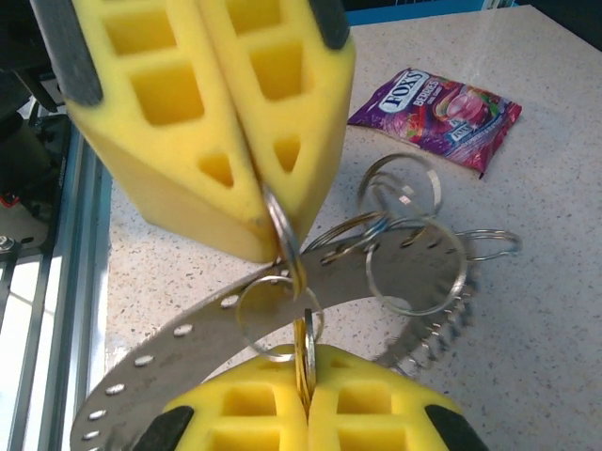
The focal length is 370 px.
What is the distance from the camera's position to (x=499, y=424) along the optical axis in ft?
0.81

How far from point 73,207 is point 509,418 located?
41.4cm

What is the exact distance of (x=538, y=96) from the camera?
0.48m

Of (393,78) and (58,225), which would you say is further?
(393,78)

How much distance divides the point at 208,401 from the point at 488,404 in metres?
0.26

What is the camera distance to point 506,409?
25.3cm

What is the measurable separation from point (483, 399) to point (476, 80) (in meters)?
0.42

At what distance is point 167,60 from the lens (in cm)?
6.1

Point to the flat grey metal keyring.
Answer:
(201, 344)

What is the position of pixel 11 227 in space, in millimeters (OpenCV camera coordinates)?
(-267, -1, 334)

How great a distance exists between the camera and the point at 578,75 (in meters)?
0.51

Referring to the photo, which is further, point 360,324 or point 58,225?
point 58,225

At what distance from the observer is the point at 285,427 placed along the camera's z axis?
0.06 metres

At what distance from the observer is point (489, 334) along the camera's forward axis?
0.28 m

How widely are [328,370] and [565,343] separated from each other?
29.1cm

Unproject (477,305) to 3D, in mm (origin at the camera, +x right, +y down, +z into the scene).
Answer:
(143, 63, 300)

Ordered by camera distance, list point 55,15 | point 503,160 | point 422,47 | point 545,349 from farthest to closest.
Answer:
1. point 422,47
2. point 503,160
3. point 545,349
4. point 55,15

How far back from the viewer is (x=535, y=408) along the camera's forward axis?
0.830ft
